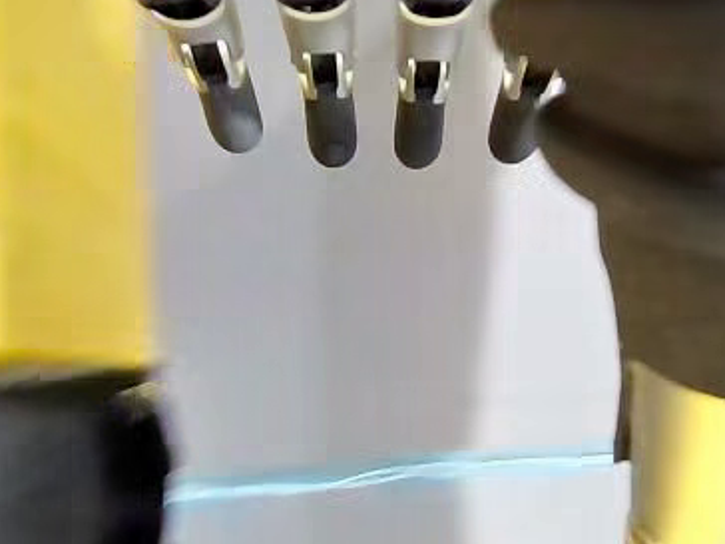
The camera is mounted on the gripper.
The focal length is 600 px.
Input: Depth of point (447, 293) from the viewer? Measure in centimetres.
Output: approx. 63.0 cm
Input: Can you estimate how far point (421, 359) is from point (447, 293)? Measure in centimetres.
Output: approx. 7.5 cm
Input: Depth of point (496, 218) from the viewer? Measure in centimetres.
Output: approx. 63.4 cm
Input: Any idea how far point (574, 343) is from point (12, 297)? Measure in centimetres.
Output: approx. 56.5 cm
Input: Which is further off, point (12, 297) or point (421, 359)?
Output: point (421, 359)
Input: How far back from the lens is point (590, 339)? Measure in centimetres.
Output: approx. 64.5 cm
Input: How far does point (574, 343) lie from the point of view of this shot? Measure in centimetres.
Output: approx. 64.3 cm
